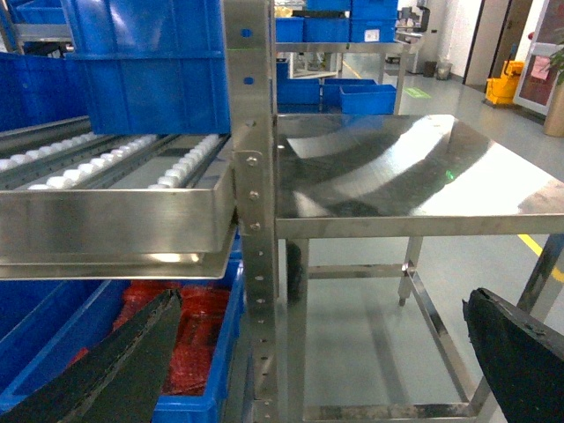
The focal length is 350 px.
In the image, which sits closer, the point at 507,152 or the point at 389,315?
the point at 507,152

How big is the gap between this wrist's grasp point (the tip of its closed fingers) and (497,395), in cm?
4.9

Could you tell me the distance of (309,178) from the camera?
26.68 inches

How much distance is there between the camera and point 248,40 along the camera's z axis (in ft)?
1.238

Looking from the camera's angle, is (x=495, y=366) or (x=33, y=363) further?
(x=33, y=363)

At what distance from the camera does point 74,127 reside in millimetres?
858

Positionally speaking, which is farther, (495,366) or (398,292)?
(398,292)

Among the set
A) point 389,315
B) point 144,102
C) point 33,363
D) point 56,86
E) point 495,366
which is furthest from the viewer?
point 389,315

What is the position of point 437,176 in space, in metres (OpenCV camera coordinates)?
(0.291, -0.083, 0.687)

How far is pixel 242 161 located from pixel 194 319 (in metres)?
0.599

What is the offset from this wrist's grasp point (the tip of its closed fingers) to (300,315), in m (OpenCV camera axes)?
(0.014, 0.154, 0.554)

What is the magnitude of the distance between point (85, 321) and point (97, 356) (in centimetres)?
84.7

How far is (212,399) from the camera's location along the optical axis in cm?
59.8

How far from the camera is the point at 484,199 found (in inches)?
23.76

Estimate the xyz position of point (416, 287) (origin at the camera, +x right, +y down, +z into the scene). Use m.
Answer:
(0.474, 0.252, 1.306)

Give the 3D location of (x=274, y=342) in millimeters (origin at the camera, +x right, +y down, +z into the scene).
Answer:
(-23, 216, 621)

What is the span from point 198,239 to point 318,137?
2.030ft

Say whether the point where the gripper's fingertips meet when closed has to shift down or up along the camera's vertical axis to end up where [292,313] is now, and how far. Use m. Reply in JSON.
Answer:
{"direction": "down", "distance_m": 0.148}

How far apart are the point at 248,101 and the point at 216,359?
0.489 metres

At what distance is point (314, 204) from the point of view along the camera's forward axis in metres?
0.588

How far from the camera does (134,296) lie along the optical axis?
94.1cm

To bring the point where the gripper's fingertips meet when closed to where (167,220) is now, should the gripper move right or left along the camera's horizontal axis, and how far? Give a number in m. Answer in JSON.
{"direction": "left", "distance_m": 0.125}

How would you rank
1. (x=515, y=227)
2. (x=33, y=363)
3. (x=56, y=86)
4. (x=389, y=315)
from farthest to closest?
(x=389, y=315) > (x=56, y=86) > (x=33, y=363) > (x=515, y=227)

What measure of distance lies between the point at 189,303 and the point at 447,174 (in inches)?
27.17

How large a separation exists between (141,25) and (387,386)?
1.211m

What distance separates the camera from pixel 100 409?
64 mm

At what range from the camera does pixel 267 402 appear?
2.335 ft
